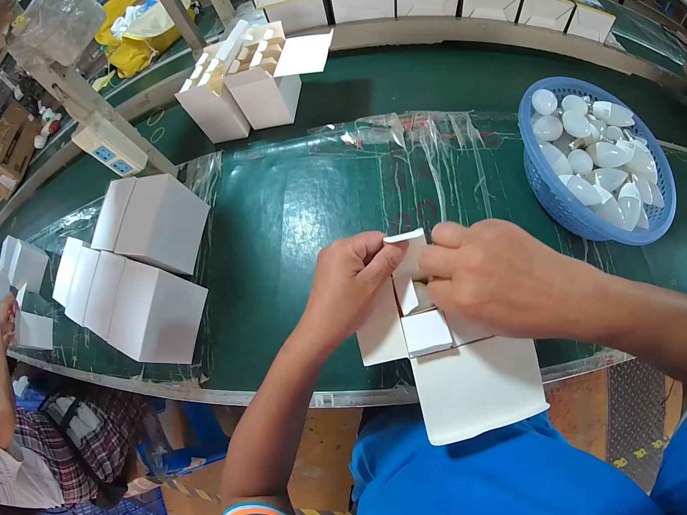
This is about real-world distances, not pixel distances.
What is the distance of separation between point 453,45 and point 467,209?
0.43 m

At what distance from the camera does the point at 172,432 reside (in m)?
1.13

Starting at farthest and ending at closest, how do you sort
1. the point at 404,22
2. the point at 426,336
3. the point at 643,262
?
the point at 404,22 → the point at 643,262 → the point at 426,336

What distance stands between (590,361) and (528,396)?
19.7 cm

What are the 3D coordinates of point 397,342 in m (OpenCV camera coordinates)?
(0.045, 0.073, 0.253)

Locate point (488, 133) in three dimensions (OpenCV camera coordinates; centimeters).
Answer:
(22.8, -20.6, 43.1)

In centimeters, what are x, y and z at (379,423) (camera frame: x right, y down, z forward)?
(5.0, 25.4, 42.0)

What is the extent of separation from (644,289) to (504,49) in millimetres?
656

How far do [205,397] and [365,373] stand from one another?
0.24m

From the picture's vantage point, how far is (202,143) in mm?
541

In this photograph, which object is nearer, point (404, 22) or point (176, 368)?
point (176, 368)

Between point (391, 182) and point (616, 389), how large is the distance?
4.387 ft

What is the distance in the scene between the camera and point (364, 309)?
0.24 meters

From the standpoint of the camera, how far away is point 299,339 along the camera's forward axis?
23.2cm

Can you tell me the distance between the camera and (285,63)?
40.8cm

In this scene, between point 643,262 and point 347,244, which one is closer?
point 347,244

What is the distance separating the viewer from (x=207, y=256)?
1.479 feet

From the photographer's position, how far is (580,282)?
153 millimetres

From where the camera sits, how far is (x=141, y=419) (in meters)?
0.69

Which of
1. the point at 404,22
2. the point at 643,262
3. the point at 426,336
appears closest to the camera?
the point at 426,336

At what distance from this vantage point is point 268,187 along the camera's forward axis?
46.8 cm

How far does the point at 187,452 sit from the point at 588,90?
1.42 meters
